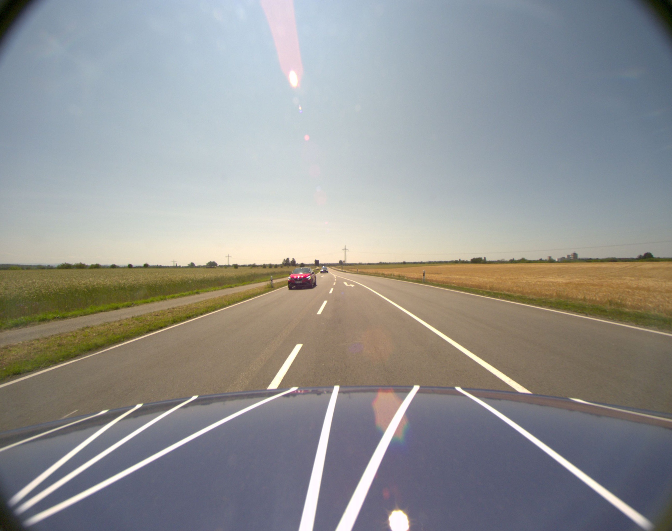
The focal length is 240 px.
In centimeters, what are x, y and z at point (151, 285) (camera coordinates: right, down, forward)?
(-1181, 109, 1501)

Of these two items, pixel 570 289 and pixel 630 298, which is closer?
pixel 630 298

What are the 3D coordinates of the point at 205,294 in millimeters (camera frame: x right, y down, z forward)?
(-9667, 1926, 17329)

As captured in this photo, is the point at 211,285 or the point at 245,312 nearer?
the point at 245,312

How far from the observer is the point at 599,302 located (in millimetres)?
13013

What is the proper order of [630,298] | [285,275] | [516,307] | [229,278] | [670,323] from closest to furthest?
[516,307], [670,323], [630,298], [229,278], [285,275]

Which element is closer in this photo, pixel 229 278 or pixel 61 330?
pixel 61 330

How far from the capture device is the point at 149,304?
12.7 meters

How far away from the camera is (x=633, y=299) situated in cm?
1271

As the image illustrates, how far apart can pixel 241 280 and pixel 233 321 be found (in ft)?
70.0

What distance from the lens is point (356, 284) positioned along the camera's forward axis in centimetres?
2043

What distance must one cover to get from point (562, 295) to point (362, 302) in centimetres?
1409

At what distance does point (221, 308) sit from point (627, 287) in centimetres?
2876

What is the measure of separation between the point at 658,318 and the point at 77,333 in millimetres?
21651

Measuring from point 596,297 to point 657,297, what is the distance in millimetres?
2840

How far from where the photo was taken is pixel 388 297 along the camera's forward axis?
38.5 feet

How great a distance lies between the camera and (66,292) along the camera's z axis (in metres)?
10.5

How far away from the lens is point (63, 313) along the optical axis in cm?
1012

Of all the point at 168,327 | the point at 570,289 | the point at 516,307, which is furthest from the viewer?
the point at 570,289

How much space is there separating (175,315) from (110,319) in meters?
2.96

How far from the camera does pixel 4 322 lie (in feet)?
27.4

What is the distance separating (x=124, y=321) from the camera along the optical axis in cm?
872

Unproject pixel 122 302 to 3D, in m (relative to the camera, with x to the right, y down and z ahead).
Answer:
(-11.56, 1.86, 12.72)
